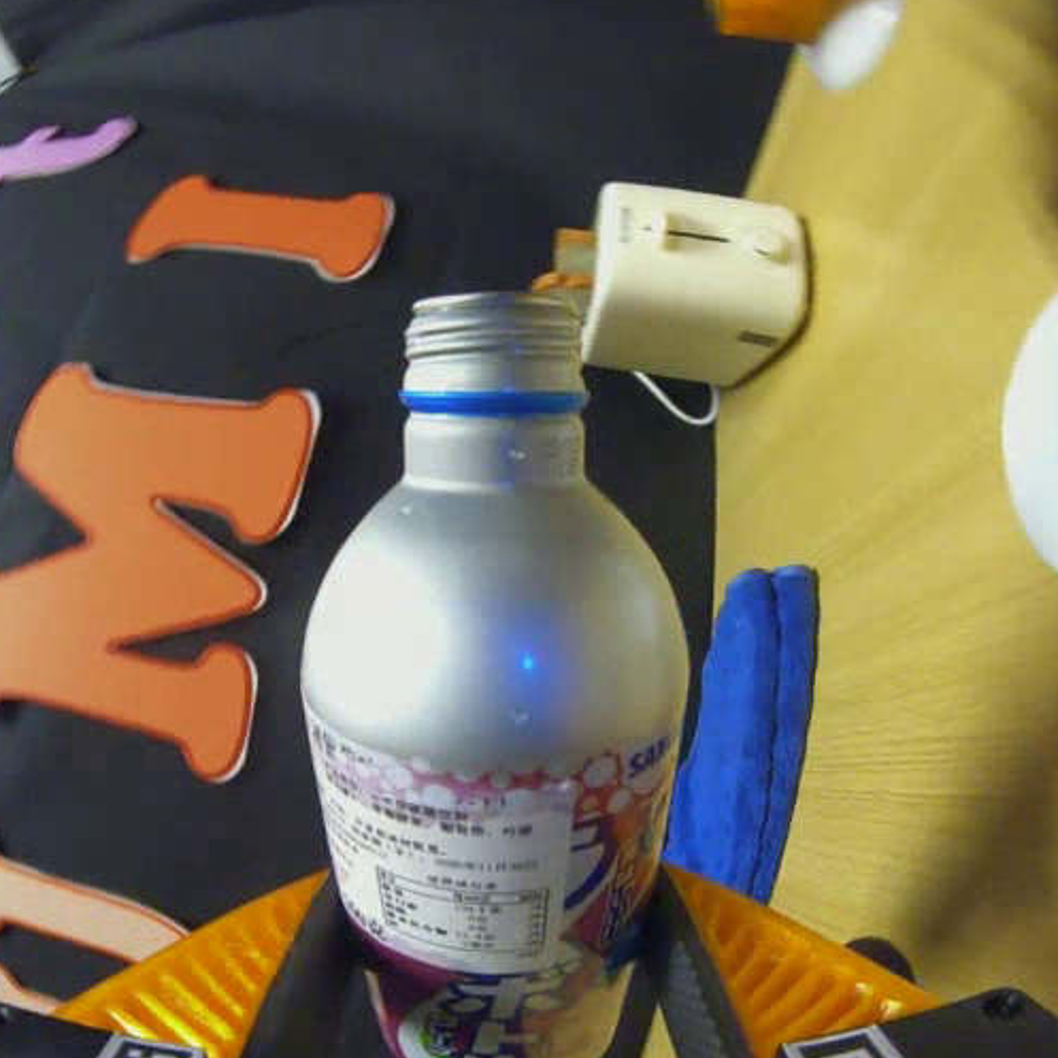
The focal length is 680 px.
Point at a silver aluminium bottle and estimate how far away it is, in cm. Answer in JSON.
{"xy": [494, 650], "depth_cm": 8.3}
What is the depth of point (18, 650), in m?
0.457
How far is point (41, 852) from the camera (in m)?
0.423
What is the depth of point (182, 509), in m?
0.509
